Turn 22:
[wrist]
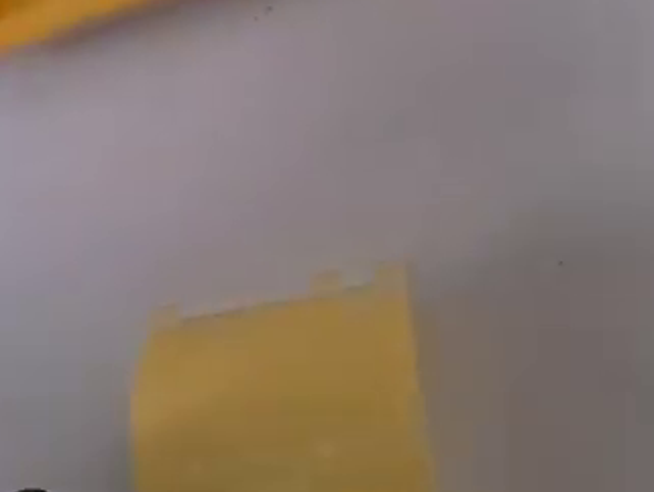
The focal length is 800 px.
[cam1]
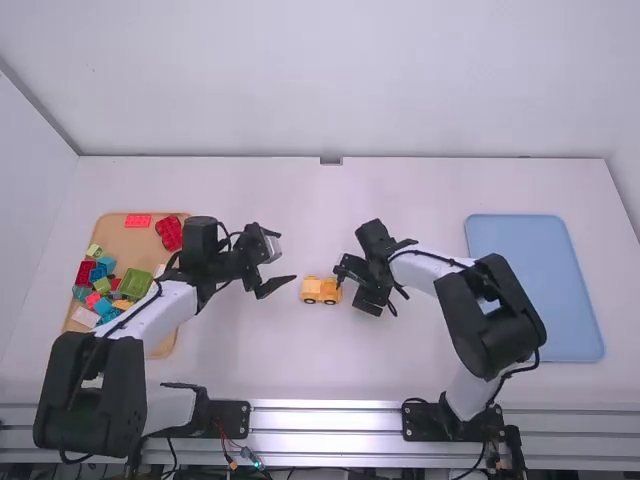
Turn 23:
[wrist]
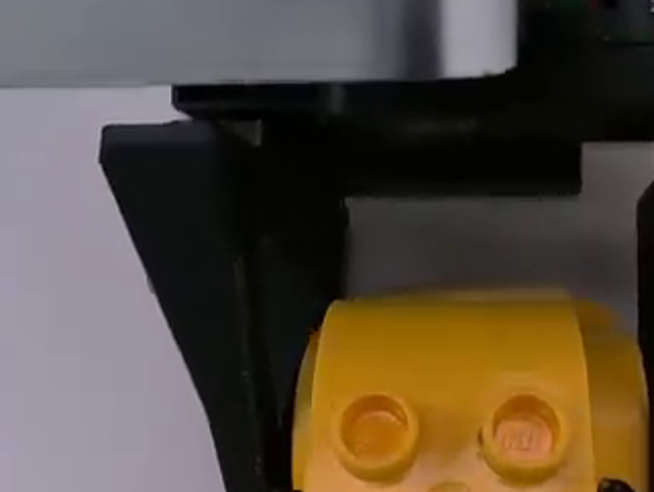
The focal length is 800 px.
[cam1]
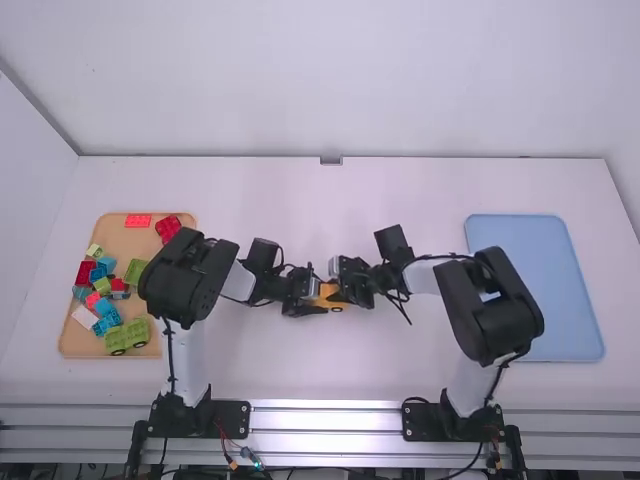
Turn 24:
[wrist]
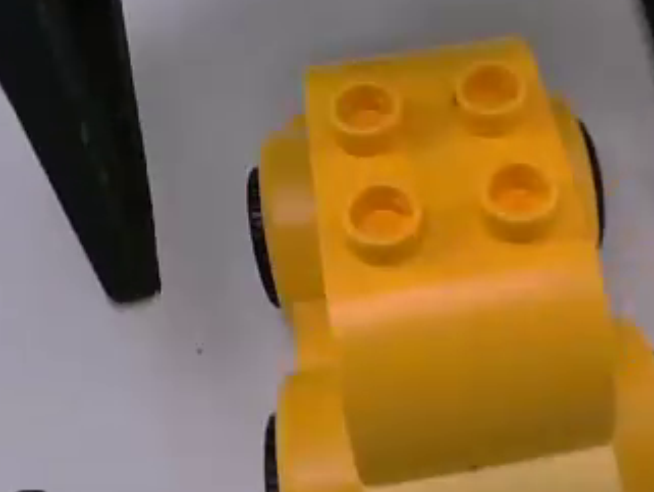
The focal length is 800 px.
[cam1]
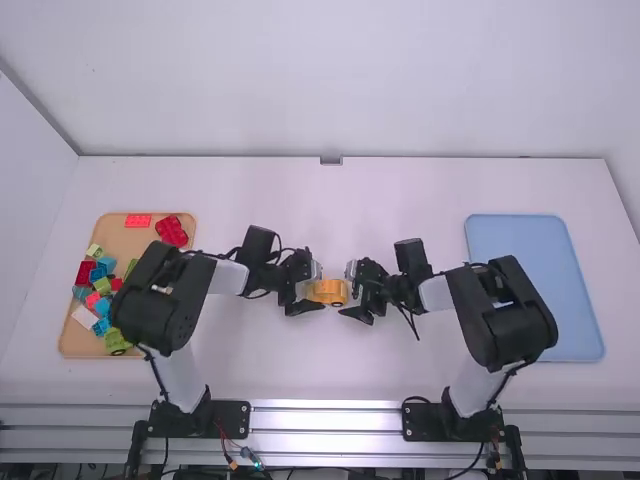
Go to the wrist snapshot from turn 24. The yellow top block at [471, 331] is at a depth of 89 mm.
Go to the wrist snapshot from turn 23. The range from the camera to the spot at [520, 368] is 91 mm.
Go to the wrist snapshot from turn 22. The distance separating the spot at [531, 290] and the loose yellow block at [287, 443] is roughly 35 mm.
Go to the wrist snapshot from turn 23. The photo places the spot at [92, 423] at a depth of 168 mm.
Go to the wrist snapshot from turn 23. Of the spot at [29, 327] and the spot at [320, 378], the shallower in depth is the spot at [320, 378].
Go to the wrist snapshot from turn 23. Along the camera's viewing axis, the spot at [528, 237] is 171 mm out.
